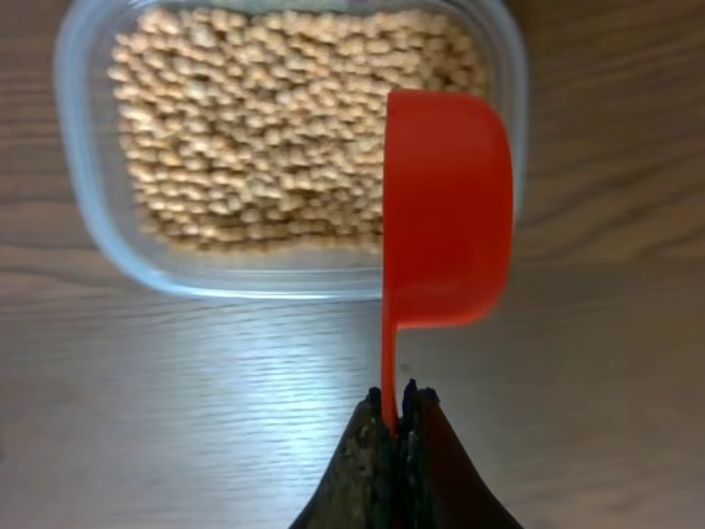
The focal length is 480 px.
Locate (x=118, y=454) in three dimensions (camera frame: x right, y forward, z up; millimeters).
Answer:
(-142, 298, -116)

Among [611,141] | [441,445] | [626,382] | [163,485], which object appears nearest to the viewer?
[441,445]

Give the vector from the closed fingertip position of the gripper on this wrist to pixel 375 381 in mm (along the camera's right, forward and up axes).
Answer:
(8, 183, -34)

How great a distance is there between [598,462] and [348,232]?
0.231m

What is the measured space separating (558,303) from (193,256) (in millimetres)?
192

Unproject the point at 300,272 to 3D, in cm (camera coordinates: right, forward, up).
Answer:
(-2.0, 19.3, -0.3)

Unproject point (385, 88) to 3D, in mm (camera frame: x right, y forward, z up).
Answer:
(13, 181, 67)

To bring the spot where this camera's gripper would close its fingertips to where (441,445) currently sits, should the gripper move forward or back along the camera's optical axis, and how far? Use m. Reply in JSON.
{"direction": "back", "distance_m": 0.026}

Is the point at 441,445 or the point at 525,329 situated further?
the point at 525,329

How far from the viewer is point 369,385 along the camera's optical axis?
0.916 feet

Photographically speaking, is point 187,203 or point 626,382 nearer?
point 187,203

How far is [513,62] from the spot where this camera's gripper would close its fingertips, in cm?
12.9

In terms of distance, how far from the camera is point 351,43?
6.88 inches

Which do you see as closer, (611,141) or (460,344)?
(611,141)

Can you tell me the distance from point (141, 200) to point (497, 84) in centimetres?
14.0

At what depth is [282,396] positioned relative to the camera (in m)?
0.282

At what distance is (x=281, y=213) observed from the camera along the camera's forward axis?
0.202 metres

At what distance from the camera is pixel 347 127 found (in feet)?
0.616

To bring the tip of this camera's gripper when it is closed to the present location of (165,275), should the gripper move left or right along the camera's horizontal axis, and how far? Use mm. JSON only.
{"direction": "left", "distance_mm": 77}

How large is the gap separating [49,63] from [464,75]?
0.628 ft

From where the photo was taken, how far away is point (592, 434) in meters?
0.287

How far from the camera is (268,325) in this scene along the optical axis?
0.880ft

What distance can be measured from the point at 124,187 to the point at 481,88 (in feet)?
0.451

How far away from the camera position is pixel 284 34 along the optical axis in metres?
0.174

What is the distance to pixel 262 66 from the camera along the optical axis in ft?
0.585

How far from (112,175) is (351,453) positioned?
5.89 inches

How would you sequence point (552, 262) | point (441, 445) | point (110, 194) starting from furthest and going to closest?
point (552, 262)
point (110, 194)
point (441, 445)
